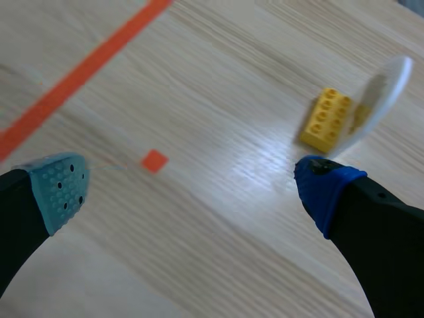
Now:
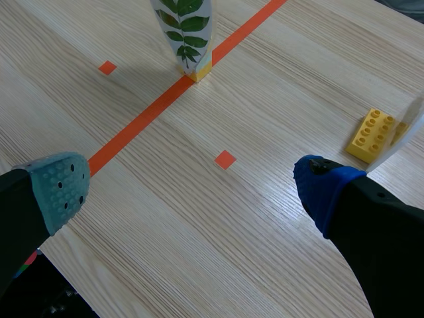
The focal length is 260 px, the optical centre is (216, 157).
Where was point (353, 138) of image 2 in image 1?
[307, 124]
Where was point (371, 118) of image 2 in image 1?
[326, 99]
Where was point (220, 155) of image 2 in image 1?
[147, 155]
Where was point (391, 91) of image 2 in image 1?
[345, 66]
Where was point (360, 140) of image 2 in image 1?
[315, 126]
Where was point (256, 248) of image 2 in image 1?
[199, 271]
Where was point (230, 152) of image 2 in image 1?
[159, 151]
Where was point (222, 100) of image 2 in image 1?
[147, 82]
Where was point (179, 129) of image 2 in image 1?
[89, 124]
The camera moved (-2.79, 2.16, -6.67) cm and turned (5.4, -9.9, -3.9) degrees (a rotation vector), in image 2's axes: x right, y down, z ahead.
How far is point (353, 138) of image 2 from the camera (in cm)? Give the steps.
Same point in image 1: (307, 124)
Lens distortion: small
Corrected for the turn = (307, 124) rotated by (-5.4, 9.9, 3.9) degrees = (362, 155)
Disparity in y = 155 - 138 = 17 px
Pixels from centre = 155 - 157 = -2 px
Depth = (focal length * move down - pixels from centre * move ahead) / disparity = (260 * 2.16 - (-2) * (-6.67)) / 17 = (561.6 - 13.34) / 17 = 548.26 / 17 = 32.3 cm
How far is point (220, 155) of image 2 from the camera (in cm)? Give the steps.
Same point in image 1: (147, 155)
Lens distortion: small
Corrected for the turn = (147, 155) rotated by (-5.4, 9.9, 3.9) degrees = (193, 176)
Disparity in x = 193 - 220 = -27 px
Pixels from centre = 193 - 216 = -23 px
Depth = (focal length * move right - pixels from centre * move ahead) / disparity = (260 * (-2.79) - (-23) * (-6.67)) / (-27) = (-725.4 - 153.41) / (-27) = -878.81 / (-27) = 32.5 cm
